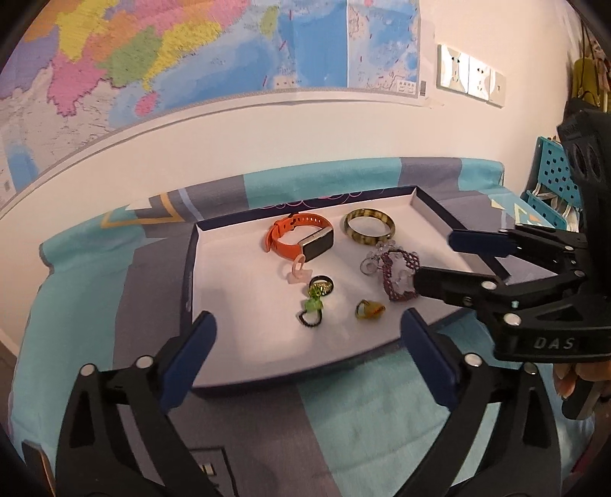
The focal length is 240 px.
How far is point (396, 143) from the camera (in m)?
0.349
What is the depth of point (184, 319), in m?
0.156
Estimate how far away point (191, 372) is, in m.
0.076
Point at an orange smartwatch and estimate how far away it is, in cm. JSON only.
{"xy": [319, 242], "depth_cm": 23.3}
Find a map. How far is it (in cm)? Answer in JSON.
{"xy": [240, 49], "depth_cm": 20.6}
